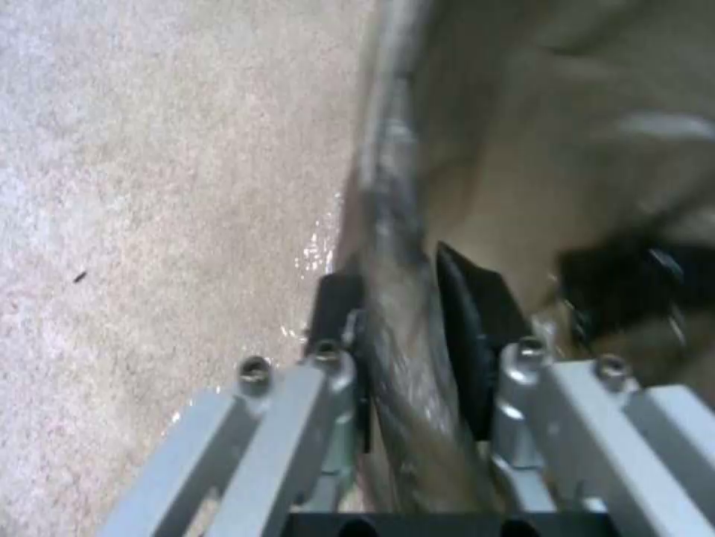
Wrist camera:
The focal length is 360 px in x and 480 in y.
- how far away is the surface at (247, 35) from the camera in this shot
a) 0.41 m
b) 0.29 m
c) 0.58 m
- a
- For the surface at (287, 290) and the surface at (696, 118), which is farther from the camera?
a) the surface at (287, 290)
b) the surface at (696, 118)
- a
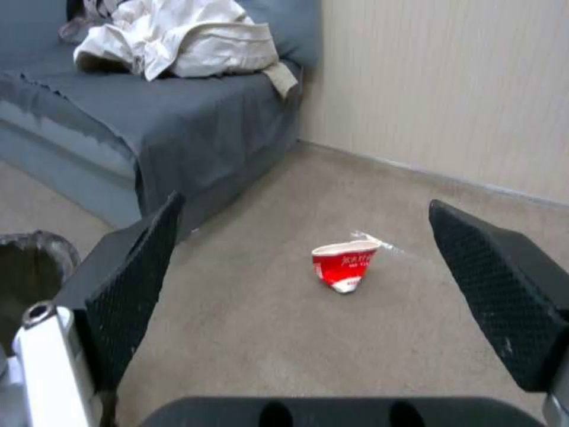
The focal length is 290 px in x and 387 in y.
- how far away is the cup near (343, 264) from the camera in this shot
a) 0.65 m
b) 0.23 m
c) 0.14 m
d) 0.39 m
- a
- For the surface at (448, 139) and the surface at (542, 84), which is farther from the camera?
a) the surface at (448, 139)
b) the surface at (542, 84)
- a
